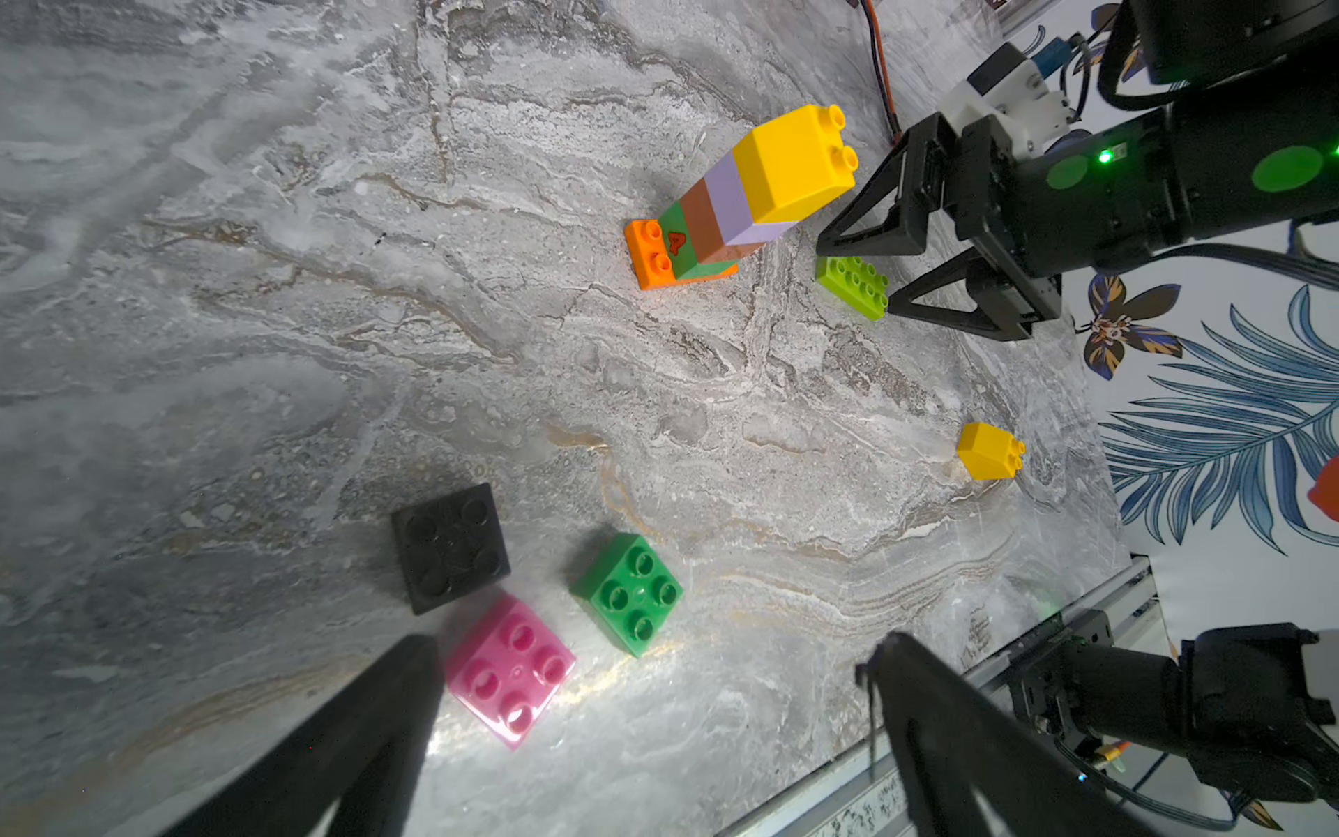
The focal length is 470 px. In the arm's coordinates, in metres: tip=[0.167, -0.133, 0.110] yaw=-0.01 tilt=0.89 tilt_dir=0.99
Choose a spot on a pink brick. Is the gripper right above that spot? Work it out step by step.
Pink brick: pixel (509, 667)
Going straight down, the gripper lands at: (523, 602)
Gap right in the picture ≈ -0.004 m
Gap up in the picture ≈ -0.020 m
Picture right, in the arm's axes = (cos(yaw), sin(yaw)) = (cos(-0.01), sin(-0.01)) = (1.000, -0.010)
Picture up, in the arm's axes = (-sin(yaw), cos(yaw)) = (0.010, 1.000)
Move = gap right × picture right + gap up × picture up = -0.004 × (1.000, -0.010) + (-0.020) × (0.010, 1.000) = (-0.004, -0.020) m
Goal = tip + move = (0.167, -0.133) + (-0.004, -0.020) = (0.163, -0.153) m
Distance to move = √((-0.004)² + (-0.020)²) = 0.02040 m
Lined up (within 0.02 m)? 0.02040 ≥ 0.02, so no
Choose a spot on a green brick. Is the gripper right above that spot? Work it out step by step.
Green brick: pixel (630, 588)
Going straight down, the gripper lands at: (523, 602)
Gap right in the picture ≈ 0.042 m
Gap up in the picture ≈ 0.001 m
Picture right, in the arm's axes = (cos(yaw), sin(yaw)) = (cos(-0.01), sin(-0.01)) = (1.000, -0.010)
Picture up, in the arm's axes = (-sin(yaw), cos(yaw)) = (0.010, 1.000)
Move = gap right × picture right + gap up × picture up = 0.042 × (1.000, -0.010) + 0.001 × (0.010, 1.000) = (0.042, 0.001) m
Goal = tip + move = (0.167, -0.133) + (0.042, 0.001) = (0.209, -0.132) m
Distance to move = √(0.042² + 0.001²) = 0.042 m
Lined up (within 0.02 m)? 0.042 ≥ 0.02, so no
